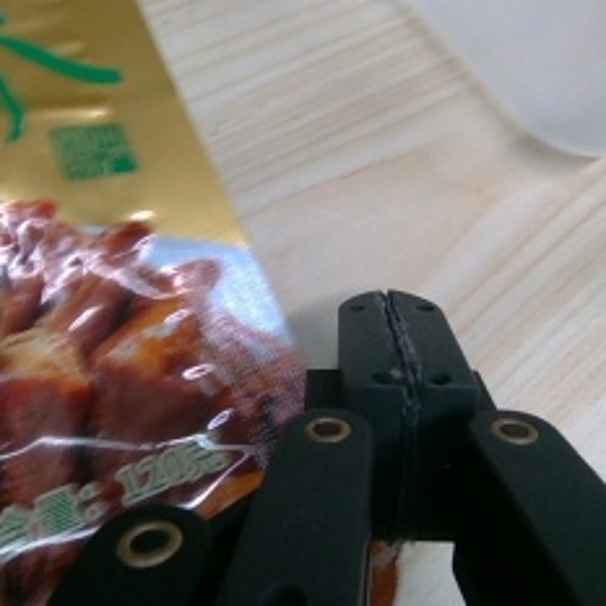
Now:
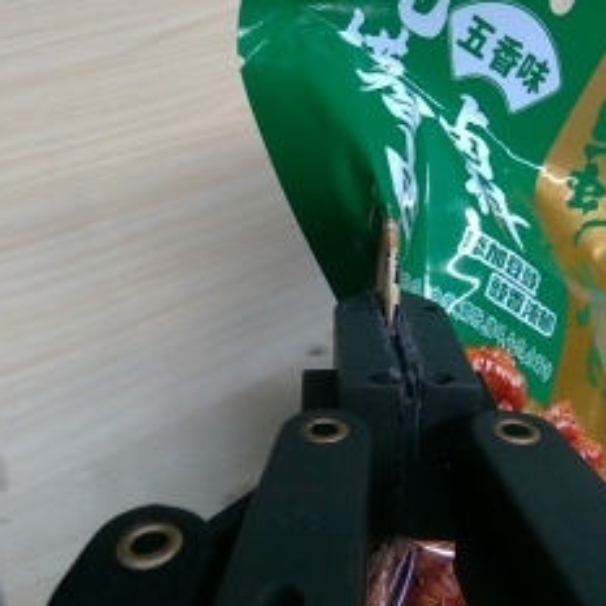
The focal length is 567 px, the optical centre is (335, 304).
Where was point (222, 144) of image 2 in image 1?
out of view
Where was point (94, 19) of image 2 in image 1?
out of view
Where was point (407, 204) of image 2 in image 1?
out of view
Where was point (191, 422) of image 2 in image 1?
out of view
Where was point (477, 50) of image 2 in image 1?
out of view
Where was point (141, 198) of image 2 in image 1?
out of view
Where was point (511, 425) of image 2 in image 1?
on the gripper
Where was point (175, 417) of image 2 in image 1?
out of view
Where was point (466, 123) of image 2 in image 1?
out of view
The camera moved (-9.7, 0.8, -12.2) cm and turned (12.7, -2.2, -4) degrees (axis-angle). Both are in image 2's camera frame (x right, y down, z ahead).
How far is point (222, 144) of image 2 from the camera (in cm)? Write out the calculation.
Same point in image 1: out of view, so can't triangulate
Depth by eye ≈ 26.8 cm
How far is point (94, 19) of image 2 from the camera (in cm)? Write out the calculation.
Same point in image 1: out of view, so can't triangulate
Depth by eye ≈ 30.1 cm
